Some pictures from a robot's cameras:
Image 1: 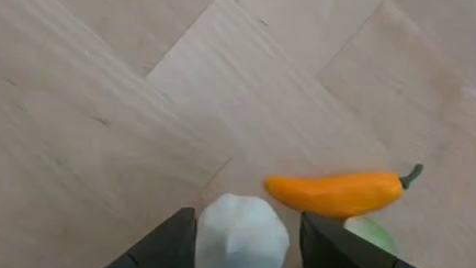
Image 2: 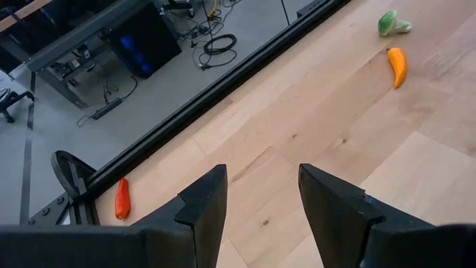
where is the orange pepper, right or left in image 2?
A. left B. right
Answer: B
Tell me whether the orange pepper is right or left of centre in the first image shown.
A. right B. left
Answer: A
